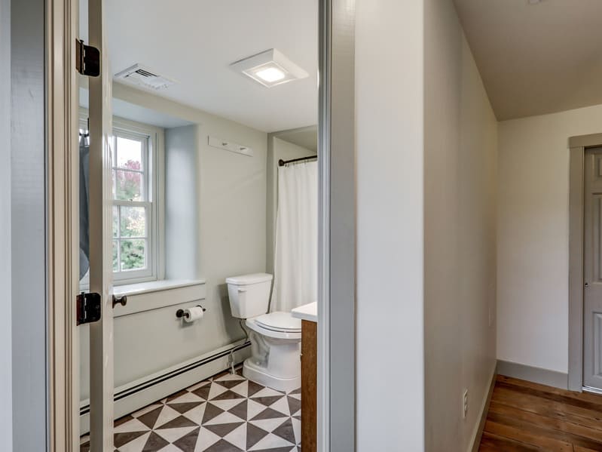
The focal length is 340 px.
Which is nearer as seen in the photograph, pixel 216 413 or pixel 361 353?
pixel 361 353

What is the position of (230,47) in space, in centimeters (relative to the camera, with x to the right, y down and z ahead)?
(-39, -97, 187)

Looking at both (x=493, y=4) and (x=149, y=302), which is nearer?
(x=493, y=4)

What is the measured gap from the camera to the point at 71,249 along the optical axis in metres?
0.92

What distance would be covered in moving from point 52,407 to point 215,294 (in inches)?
86.5

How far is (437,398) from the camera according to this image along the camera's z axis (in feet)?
3.80

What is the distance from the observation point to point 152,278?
296 cm

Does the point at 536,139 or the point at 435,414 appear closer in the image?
the point at 435,414

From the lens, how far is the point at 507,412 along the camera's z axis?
2308 millimetres

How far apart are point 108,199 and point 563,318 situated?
326 centimetres

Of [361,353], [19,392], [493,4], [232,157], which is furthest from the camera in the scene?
[232,157]

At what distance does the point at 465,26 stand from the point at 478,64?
1.47 feet

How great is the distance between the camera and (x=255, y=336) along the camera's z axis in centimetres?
295

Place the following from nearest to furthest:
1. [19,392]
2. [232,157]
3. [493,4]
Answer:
[19,392] < [493,4] < [232,157]

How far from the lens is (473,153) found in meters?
1.86

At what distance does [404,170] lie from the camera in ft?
3.44

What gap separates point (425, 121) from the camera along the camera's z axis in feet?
3.39

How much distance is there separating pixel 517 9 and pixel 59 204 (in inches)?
73.5

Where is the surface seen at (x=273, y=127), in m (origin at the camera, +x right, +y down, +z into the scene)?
(-0.26, -0.97, 3.35)

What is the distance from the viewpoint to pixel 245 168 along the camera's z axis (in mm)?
3320

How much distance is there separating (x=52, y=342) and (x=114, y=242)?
2.02m

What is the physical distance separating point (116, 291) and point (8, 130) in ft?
6.17

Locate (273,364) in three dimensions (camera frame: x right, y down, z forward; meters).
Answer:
(-0.22, 1.12, 2.74)
